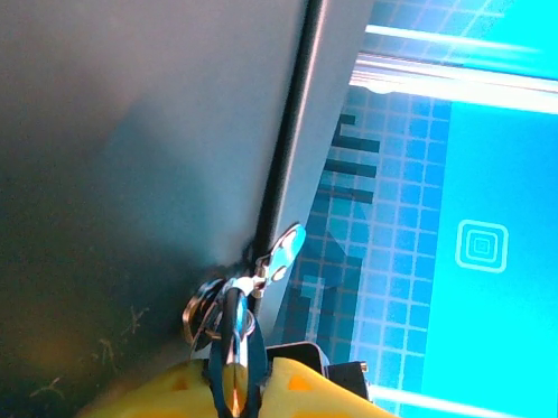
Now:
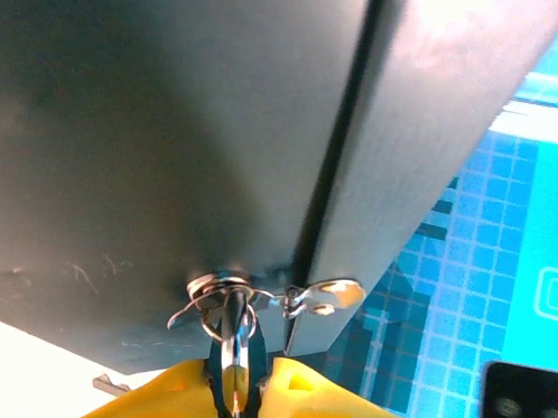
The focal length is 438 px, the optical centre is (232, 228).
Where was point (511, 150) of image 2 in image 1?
[426, 112]
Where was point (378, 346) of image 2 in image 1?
[316, 312]
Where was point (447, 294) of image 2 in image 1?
[377, 254]
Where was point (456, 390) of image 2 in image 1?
[392, 345]
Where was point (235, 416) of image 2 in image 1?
moved
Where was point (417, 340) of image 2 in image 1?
[352, 302]
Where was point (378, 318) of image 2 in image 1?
[314, 285]
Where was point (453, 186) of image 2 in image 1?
[375, 150]
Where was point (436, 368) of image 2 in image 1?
[372, 326]
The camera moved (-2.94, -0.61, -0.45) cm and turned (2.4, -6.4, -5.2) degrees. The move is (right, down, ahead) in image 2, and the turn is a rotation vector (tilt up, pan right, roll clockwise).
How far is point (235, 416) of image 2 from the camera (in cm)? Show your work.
Same point in image 1: it moved, so can't triangulate
Depth by eye ~ 7.2 cm
